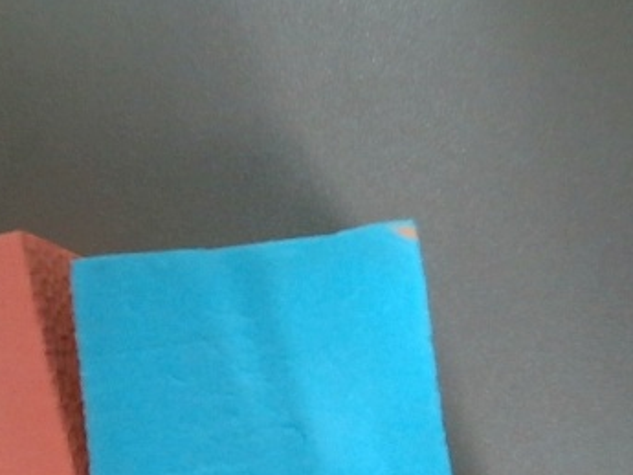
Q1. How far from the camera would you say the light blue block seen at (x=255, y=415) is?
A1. 11.9 centimetres

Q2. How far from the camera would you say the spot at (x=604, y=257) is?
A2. 18.5 centimetres

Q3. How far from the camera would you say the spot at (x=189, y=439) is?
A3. 11.9 centimetres

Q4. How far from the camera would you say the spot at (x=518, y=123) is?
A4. 19.3 centimetres

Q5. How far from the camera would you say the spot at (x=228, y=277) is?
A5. 12.4 centimetres

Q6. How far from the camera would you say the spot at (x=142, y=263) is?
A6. 12.5 centimetres

